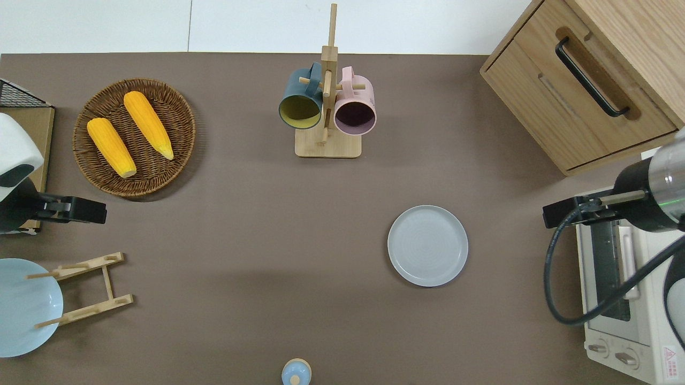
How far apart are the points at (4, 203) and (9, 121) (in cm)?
8.6
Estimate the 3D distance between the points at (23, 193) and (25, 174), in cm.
5.4
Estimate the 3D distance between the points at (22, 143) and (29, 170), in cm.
2.7
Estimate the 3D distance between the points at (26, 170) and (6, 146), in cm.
2.7
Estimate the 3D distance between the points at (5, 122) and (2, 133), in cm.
1.3
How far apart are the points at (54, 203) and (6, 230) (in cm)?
5.1
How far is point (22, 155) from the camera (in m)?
0.36
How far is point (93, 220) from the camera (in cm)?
47.4
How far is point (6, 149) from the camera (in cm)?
35.3
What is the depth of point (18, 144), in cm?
35.9
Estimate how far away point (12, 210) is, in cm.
39.4
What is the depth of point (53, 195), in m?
0.46
